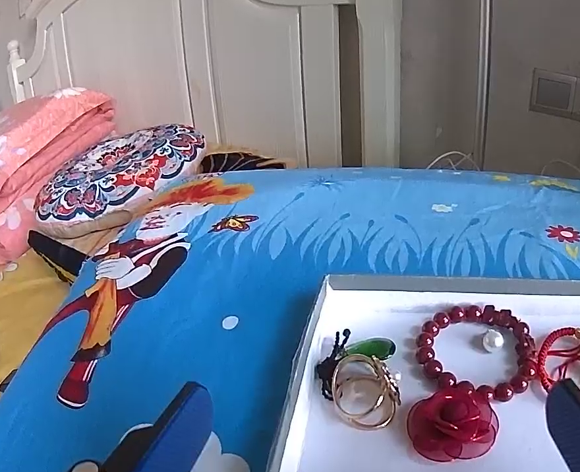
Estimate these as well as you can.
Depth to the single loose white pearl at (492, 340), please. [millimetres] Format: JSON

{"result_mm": 225}

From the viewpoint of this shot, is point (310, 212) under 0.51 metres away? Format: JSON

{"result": true}

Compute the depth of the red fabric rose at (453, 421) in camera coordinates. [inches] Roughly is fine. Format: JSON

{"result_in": 7}

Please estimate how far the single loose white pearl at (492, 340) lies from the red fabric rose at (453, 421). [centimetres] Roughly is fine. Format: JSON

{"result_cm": 8}

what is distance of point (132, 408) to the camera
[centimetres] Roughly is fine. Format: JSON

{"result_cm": 24}

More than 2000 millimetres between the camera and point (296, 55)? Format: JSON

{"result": false}

